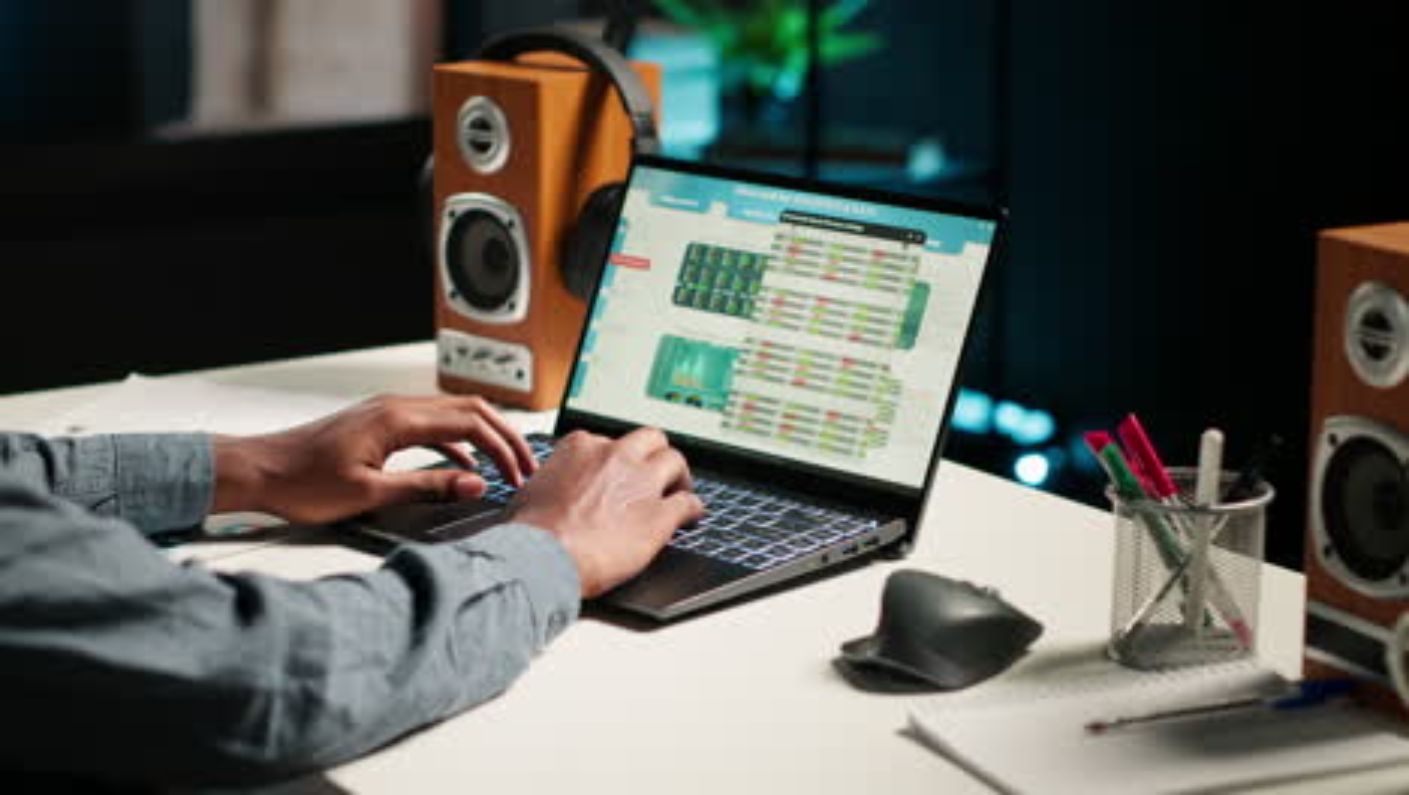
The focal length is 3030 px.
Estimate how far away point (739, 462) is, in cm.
182.5
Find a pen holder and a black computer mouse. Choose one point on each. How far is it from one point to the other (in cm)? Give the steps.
Pen holder: pixel (1187, 576), depth ≈ 155.7 cm
Black computer mouse: pixel (937, 636), depth ≈ 153.3 cm
Gap across the image ≈ 13.3 cm
Depth gap = 155.7 − 153.3 = 2.4 cm
Distance = √(gap across the image² + depth gap²) = √(13.3² + 2.4²) = 13.5 cm
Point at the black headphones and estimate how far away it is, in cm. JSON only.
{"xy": [606, 194], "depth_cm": 209.3}
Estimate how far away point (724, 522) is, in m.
1.746
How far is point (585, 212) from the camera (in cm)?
209.9
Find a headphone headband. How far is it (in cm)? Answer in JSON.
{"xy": [594, 61], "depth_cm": 208.1}
